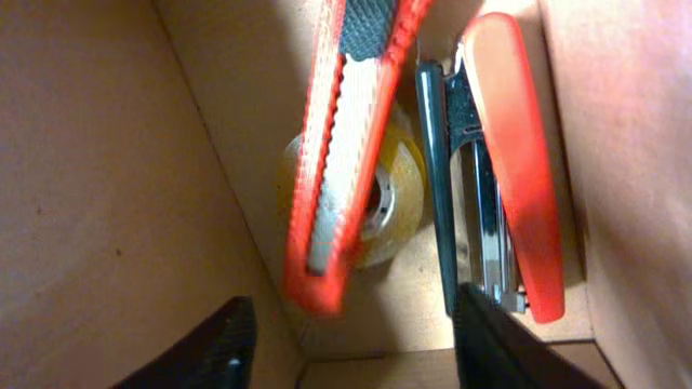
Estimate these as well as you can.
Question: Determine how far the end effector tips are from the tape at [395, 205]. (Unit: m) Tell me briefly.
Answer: That's about 0.04 m.

